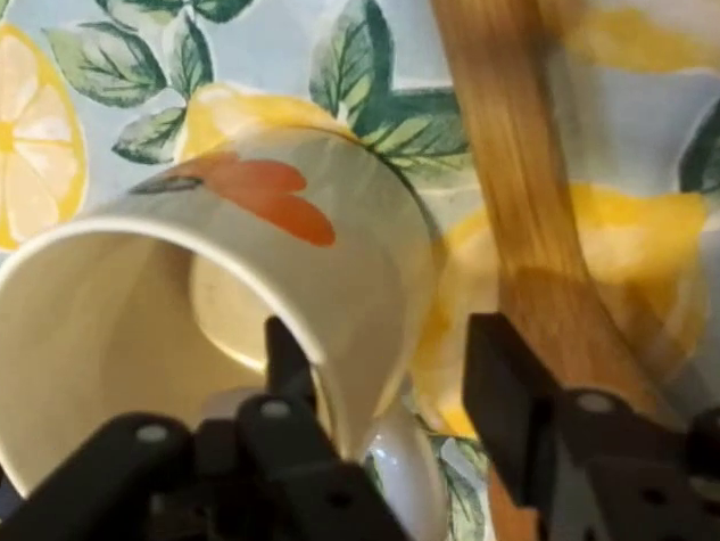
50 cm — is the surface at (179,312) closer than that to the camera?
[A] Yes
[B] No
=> [A] Yes
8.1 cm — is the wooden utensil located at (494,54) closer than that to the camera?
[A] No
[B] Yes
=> [A] No
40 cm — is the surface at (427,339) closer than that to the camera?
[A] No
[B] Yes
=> [B] Yes
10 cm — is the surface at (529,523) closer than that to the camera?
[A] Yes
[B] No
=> [B] No
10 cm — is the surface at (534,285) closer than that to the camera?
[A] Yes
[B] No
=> [B] No
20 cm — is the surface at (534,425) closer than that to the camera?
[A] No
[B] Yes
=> [B] Yes
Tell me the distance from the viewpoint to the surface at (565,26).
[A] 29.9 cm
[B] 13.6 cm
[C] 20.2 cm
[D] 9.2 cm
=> [C] 20.2 cm
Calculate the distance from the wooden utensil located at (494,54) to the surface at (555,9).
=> 1.8 cm
